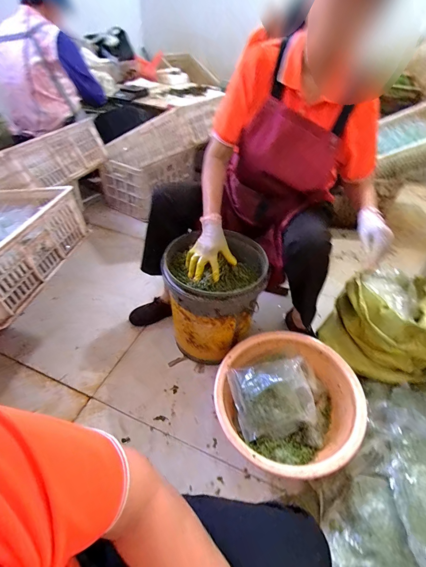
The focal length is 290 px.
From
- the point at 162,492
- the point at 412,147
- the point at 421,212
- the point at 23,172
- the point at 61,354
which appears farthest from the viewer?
the point at 421,212

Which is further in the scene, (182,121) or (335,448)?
(182,121)

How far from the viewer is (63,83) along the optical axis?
4.281 ft

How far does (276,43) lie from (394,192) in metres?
1.22

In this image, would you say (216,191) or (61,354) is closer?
(216,191)

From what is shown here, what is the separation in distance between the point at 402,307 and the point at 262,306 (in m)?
0.53

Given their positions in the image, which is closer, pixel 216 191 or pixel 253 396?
pixel 253 396

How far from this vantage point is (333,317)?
105.8 centimetres

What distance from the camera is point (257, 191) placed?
3.179 feet

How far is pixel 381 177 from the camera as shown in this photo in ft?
5.29

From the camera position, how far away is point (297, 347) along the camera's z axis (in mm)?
902

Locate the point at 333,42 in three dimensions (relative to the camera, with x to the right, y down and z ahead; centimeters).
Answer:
(28.2, -56.4, 68.4)

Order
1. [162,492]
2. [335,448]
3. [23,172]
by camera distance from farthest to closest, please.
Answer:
1. [23,172]
2. [335,448]
3. [162,492]

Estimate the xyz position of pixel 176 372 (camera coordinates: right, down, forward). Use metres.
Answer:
(-0.126, 0.301, 0.994)

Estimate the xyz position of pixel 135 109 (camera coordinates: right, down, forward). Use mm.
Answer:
(-453, -1018, 1706)

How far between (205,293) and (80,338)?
569mm

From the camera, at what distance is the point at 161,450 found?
2.667ft

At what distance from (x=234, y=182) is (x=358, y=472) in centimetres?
93.6

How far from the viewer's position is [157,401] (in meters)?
0.92

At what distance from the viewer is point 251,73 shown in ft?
2.64

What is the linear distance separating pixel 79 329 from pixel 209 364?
0.51m

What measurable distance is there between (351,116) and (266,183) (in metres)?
0.28

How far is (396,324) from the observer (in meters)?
0.82
